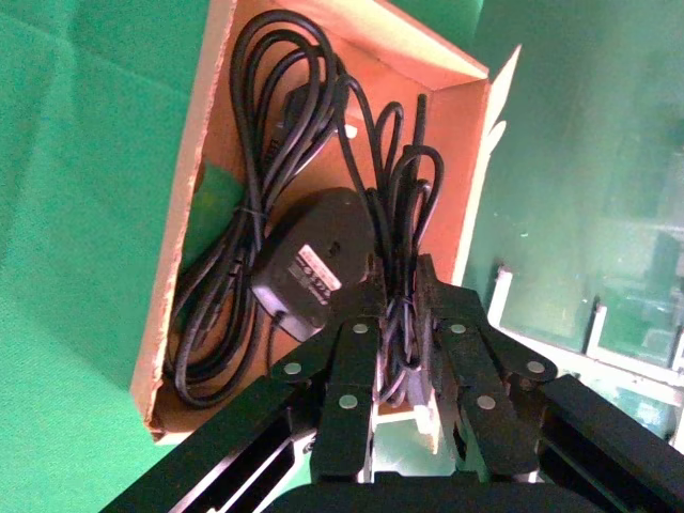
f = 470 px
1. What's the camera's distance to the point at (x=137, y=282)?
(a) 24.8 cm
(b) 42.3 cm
a
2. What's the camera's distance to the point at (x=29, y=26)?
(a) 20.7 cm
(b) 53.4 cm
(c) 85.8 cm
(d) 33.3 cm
a
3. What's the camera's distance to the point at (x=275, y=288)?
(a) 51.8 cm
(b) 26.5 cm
b
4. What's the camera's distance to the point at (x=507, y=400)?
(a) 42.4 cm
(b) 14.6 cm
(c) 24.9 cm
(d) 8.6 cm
d
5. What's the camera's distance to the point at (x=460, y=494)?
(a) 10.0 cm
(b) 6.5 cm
b
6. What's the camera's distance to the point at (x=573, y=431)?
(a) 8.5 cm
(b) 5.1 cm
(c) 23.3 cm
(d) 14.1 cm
a
